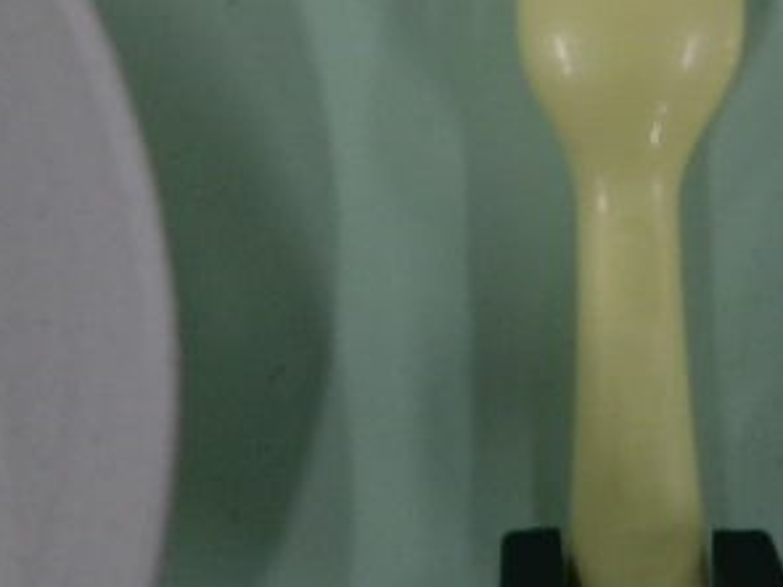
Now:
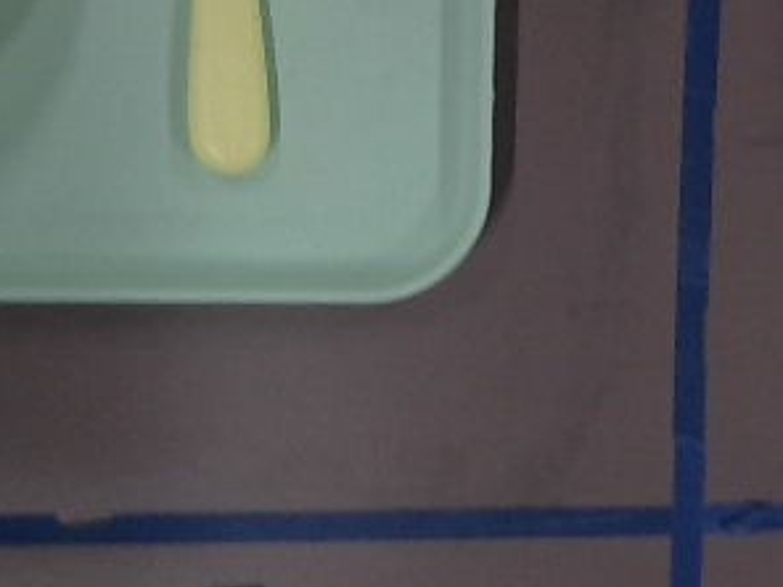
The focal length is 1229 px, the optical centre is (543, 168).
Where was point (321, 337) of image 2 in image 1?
out of view
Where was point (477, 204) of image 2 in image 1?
out of view
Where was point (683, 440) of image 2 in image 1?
out of view
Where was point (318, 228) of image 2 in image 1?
out of view
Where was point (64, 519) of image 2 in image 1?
out of view
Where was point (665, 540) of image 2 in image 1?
out of view
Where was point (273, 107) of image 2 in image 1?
out of view
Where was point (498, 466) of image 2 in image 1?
out of view
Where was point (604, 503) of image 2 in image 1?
out of view
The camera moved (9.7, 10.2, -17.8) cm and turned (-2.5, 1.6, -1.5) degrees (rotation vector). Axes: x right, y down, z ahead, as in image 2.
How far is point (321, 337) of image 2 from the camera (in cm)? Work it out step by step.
Match in image 1: out of view, so can't triangulate
Depth ≈ 36.3 cm
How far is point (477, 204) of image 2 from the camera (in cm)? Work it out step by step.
Match in image 1: out of view, so can't triangulate
Depth ≈ 35.3 cm
